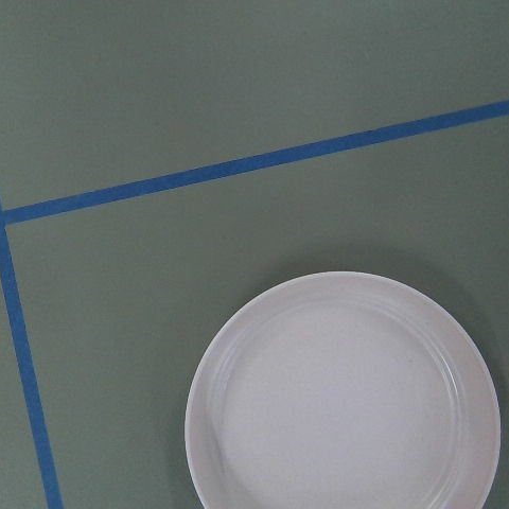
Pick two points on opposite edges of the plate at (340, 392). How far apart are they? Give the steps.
Physical size ≈ 19.7 cm
Opposite edges: (190, 390), (494, 390)
Apparent size = 494 − 190 = 304 px
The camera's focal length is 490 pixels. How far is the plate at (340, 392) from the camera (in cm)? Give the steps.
Distance from the camera = focal length × physical size / apparent size = 490 × 19.7 / 304 = 31.8 cm
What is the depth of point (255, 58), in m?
0.35
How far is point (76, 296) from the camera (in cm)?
34.4
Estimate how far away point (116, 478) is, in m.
0.34
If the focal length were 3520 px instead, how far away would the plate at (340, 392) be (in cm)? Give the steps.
Distance from the camera = focal length × physical size / apparent size = 3520 × 19.7 / 304 = 228.1 cm
